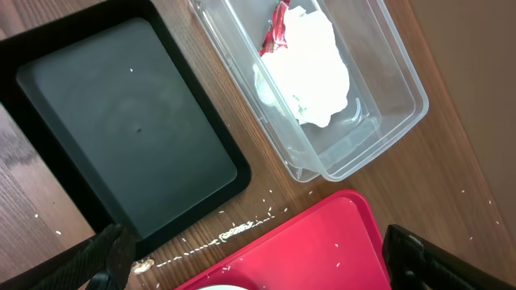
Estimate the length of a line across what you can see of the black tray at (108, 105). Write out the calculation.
Physical size: about 27.8 cm
Edges: (57, 20), (182, 230)
Size in pixels = sqrt((182 - 57)^2 + (230 - 20)^2) = 244 px
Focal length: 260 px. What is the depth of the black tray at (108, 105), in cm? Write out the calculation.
Depth = focal length * physical size / size in pixels = 260 * 27.8 / 244 = 29.6 cm
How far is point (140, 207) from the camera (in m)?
0.33
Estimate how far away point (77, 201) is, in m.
0.29
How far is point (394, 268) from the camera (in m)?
0.09
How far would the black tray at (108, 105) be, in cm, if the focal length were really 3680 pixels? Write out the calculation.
Depth = focal length * physical size / size in pixels = 3680 * 27.8 / 244 = 419.3 cm
